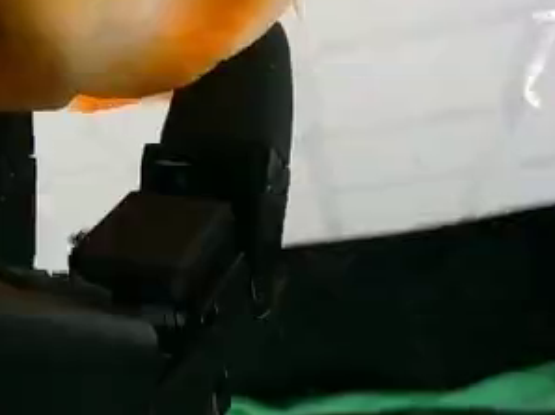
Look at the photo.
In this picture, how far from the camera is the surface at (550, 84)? 305 millimeters
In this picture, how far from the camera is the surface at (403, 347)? 724 millimeters
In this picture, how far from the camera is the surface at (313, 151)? 349 millimeters
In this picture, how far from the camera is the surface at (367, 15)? 236 millimeters
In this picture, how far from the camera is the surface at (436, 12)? 238 millimeters
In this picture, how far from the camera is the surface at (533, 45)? 270 millimeters
